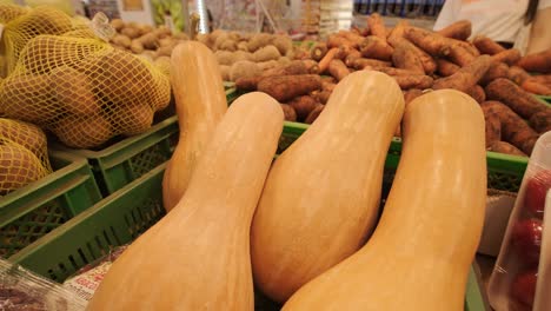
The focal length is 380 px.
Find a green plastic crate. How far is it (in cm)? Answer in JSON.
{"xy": [497, 161], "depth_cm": 56.5}
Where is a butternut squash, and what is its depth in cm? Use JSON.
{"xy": [326, 186], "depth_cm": 42.5}
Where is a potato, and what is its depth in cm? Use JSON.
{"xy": [83, 131], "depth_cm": 55.5}
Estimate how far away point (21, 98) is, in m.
0.526
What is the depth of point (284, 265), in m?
0.419
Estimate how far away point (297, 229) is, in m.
0.414
